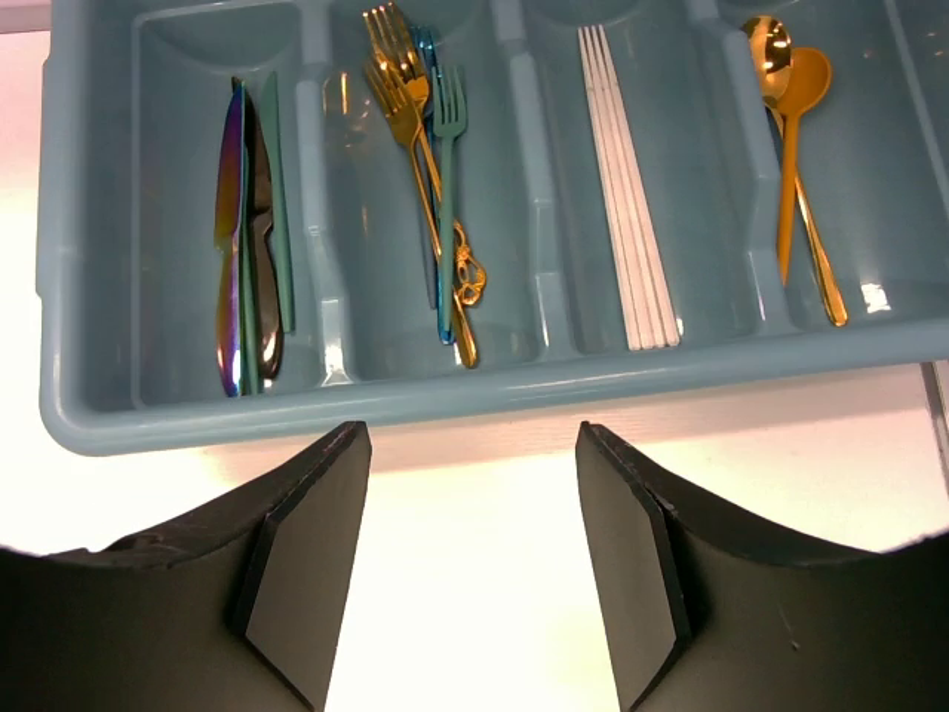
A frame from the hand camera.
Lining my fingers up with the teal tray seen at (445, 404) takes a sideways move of 1.2 centimetres to the left.
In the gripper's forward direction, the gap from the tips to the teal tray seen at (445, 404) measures 7.8 centimetres.
